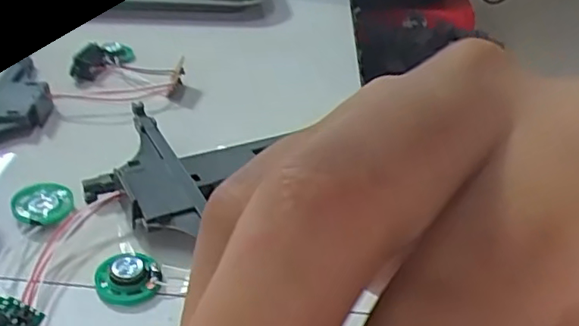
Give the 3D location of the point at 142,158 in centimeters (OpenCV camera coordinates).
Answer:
(-7.5, -0.2, 30.6)

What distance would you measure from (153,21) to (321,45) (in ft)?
0.556

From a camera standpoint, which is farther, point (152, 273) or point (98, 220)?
point (98, 220)

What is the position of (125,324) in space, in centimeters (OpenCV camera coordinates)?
(-6.6, 6.5, 24.1)

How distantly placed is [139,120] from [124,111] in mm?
37

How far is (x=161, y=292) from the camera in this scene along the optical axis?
10.02 inches

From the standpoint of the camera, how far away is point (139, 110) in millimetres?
337

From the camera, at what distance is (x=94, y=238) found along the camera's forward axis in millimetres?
280

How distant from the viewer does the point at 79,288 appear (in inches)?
10.00

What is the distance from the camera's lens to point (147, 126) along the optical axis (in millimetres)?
327

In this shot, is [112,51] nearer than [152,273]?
No

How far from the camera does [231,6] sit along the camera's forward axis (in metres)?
0.519

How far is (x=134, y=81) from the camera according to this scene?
41.8cm

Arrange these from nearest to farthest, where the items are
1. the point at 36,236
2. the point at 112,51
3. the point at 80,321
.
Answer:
the point at 80,321 < the point at 36,236 < the point at 112,51

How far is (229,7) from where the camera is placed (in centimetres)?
51.9

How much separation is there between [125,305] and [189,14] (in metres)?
0.331

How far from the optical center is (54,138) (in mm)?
349

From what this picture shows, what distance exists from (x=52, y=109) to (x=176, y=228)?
0.144 metres

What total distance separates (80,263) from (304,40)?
1.218 ft

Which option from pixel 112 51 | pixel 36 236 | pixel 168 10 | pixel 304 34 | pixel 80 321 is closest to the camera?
pixel 80 321

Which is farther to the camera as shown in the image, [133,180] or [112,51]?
[112,51]

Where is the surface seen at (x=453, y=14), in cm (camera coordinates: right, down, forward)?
(43.4, -39.2, 158.9)

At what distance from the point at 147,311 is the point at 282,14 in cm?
37.5
